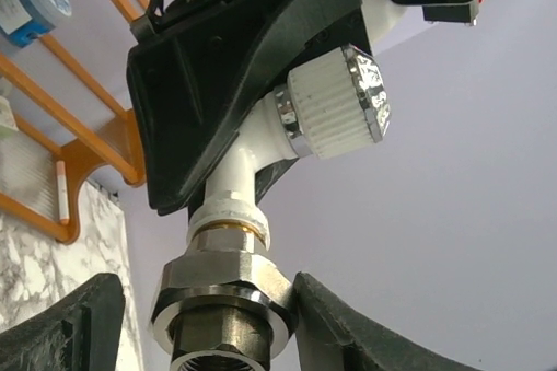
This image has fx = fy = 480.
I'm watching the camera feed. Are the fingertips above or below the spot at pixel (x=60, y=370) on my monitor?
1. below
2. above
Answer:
2.
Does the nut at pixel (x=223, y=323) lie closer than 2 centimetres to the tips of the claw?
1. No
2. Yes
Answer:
1.
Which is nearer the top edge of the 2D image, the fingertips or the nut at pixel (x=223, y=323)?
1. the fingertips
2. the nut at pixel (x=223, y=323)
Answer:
1.
